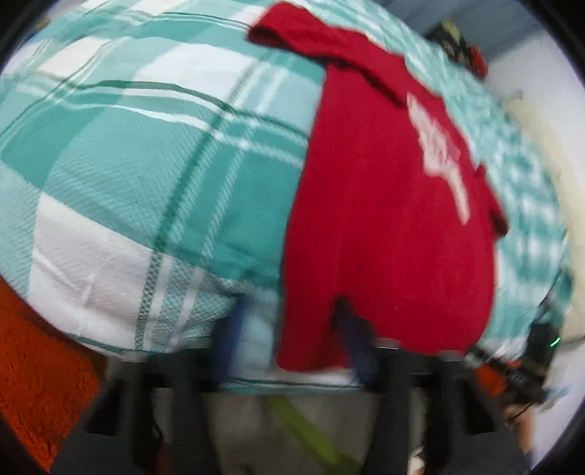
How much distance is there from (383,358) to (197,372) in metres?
0.066

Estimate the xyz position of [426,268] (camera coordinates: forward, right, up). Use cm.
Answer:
(14.2, 9.9, -2.0)

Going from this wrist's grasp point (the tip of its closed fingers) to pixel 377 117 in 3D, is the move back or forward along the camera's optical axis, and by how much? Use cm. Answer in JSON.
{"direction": "forward", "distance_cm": 2.8}

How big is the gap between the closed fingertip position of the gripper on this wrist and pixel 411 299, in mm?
82

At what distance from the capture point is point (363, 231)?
12.2 cm

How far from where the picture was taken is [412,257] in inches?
5.38

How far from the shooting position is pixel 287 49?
5.96 inches

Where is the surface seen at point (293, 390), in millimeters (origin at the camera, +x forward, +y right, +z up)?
(102, 2, -80)

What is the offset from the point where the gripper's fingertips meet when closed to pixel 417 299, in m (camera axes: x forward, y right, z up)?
(0.004, 0.088, -0.005)

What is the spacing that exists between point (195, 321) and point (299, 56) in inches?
8.53

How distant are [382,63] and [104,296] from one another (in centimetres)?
38.5

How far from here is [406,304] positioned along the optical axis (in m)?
0.131

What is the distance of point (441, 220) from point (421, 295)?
7.1 centimetres

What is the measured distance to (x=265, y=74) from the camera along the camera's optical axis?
0.428 feet

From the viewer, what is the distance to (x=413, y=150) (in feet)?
0.556

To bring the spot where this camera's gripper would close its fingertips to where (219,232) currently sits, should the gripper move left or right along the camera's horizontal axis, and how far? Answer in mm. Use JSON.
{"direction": "left", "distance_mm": 30}

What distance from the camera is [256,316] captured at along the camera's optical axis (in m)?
0.097

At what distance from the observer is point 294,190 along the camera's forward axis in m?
0.112

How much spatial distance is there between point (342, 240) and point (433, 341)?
4.93 inches

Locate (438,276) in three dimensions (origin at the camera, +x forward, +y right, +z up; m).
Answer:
(0.147, 0.115, -0.027)

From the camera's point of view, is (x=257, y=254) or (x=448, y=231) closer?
(x=257, y=254)

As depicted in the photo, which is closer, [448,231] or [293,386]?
[293,386]

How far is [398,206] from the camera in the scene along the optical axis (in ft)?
0.458

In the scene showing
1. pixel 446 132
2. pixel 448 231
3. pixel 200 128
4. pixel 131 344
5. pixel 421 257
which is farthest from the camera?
pixel 446 132

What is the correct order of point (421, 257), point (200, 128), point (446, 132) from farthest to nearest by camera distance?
point (446, 132), point (421, 257), point (200, 128)

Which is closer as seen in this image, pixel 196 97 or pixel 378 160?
pixel 196 97
